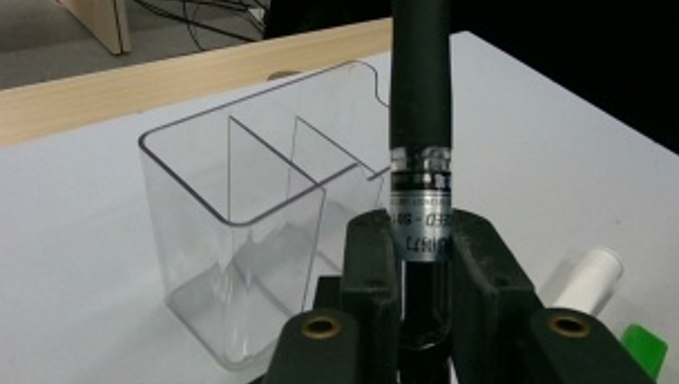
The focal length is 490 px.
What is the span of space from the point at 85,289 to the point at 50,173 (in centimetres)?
9.6

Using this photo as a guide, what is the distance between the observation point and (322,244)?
21.6 centimetres

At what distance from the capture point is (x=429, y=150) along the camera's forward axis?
0.328 feet

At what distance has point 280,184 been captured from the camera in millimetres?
216

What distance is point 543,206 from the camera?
0.36 meters

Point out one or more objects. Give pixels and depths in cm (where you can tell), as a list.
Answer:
- pen (421,106): 10.1 cm
- container (246,210)

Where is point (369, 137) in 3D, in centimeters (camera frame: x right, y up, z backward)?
(1.8, 3.1, -27.7)

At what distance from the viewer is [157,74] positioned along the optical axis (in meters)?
0.45

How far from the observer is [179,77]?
45.3 centimetres

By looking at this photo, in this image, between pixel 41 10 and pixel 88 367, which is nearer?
pixel 88 367

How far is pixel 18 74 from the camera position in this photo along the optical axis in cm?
155.6

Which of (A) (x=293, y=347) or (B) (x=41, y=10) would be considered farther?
(B) (x=41, y=10)

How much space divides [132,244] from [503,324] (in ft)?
0.81

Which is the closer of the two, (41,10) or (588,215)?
(588,215)

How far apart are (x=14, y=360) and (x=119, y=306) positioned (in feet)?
0.15

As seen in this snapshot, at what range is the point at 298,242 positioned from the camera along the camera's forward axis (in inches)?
7.79

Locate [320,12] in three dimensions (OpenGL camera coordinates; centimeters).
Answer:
(-5.1, 51.8, -142.8)

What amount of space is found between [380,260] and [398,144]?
0.03 meters
